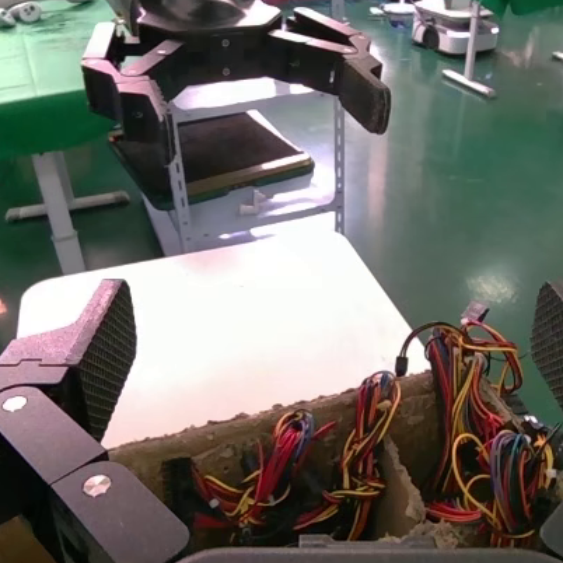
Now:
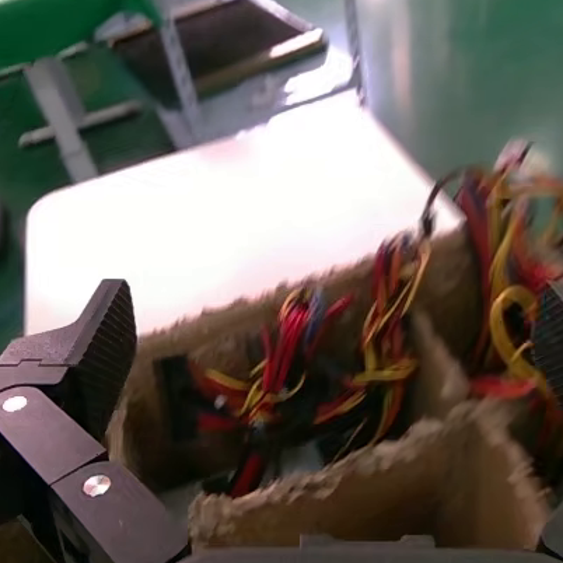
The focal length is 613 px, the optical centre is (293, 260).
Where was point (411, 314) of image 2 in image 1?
[383, 442]
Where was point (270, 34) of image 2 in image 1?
[263, 149]
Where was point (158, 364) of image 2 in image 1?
[166, 465]
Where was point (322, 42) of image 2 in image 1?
[309, 164]
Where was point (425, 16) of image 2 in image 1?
[403, 146]
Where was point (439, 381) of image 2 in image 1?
[402, 502]
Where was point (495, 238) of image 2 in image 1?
[456, 385]
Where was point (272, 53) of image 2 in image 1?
[263, 167]
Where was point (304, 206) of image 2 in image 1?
[284, 320]
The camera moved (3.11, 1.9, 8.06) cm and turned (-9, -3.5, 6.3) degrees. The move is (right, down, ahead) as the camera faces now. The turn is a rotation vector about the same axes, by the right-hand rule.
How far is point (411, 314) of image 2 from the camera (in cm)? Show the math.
In image 1: (383, 442)
Lens distortion: small
Corrected for the turn = (383, 442) rotated by (9, 3.5, -6.3) degrees = (432, 330)
Shift in x = 432 - 411 = 21 px
Pixels from centre = 432 - 293 = 139 px
Depth = (focal length * move right - pixels from centre * move ahead) / shift = (613 * 3.11 - 139 * 8.06) / 21 = (1906.43 - 1120.34) / 21 = 786.09 / 21 = 37.4 cm
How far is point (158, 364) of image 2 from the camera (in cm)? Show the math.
In image 1: (166, 465)
Lens distortion: small
Corrected for the turn = (166, 465) rotated by (9, 3.5, -6.3) degrees = (226, 371)
Shift in x = 226 - 158 = 68 px
Pixels from centre = 226 - 293 = -67 px
Depth = (focal length * move right - pixels from centre * move ahead) / shift = (613 * 3.11 - (-67) * 8.06) / 68 = (1906.43 - (-540.02)) / 68 = 2446.45 / 68 = 36.0 cm
